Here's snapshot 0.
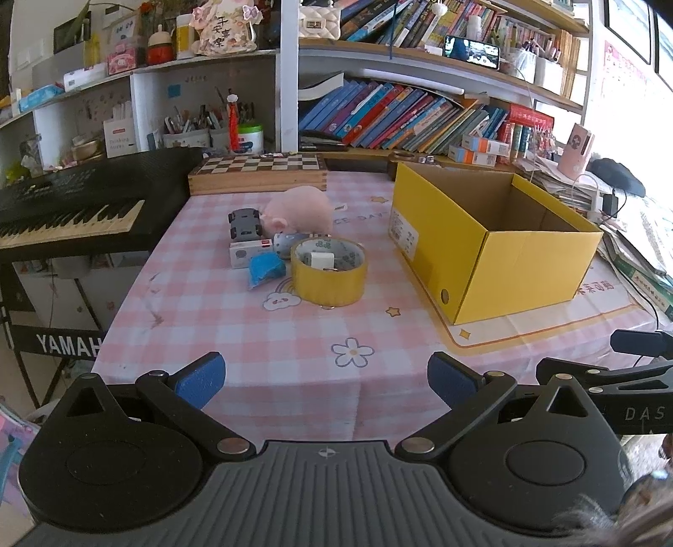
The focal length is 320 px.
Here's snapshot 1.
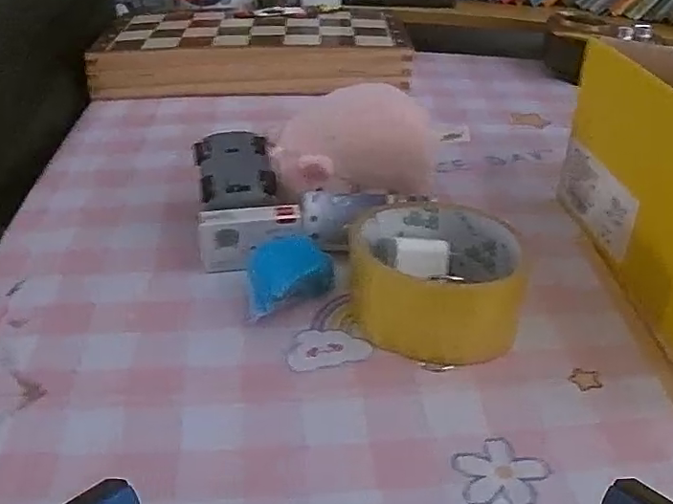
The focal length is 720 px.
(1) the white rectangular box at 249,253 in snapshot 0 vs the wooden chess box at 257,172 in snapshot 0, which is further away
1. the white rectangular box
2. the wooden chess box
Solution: 2
